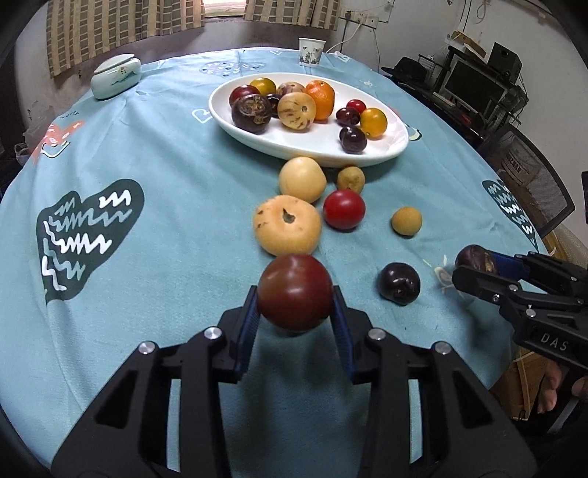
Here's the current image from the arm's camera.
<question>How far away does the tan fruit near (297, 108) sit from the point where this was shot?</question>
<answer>22.0 cm</answer>
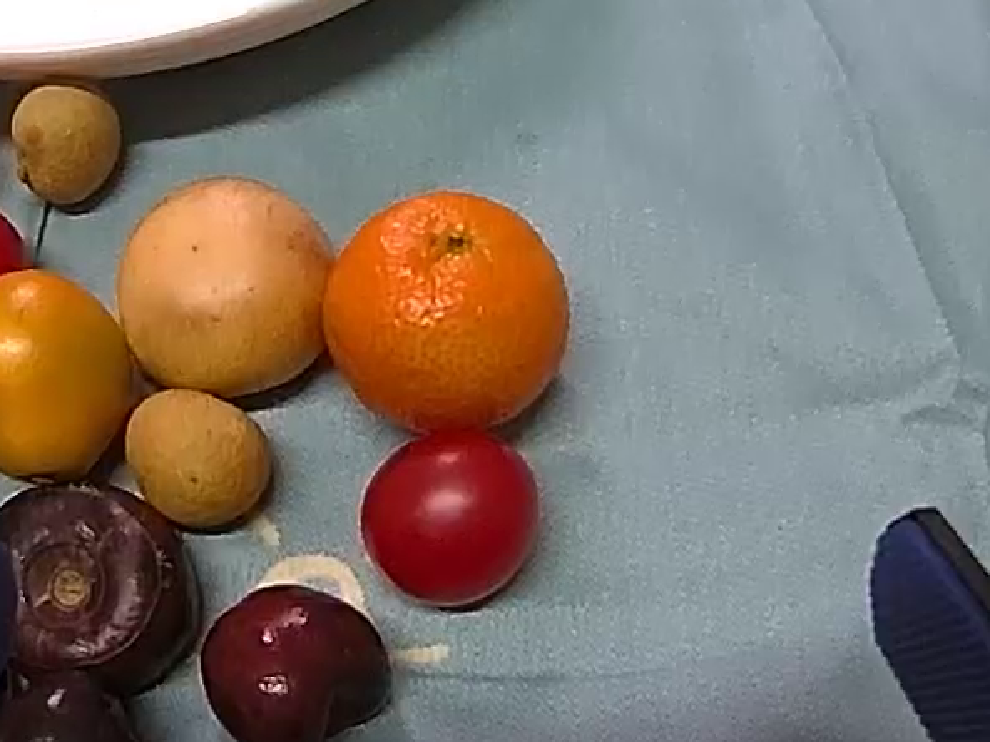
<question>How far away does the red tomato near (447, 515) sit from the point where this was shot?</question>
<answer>17.2 cm</answer>
